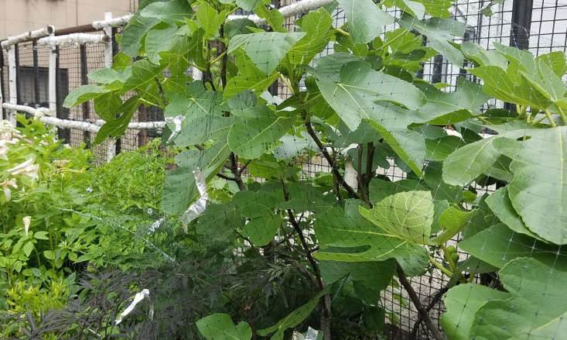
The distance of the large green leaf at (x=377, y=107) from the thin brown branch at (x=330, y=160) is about 0.27 m.
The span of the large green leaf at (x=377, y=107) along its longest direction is 0.29 m.
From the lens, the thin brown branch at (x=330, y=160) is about 1.73 m away.
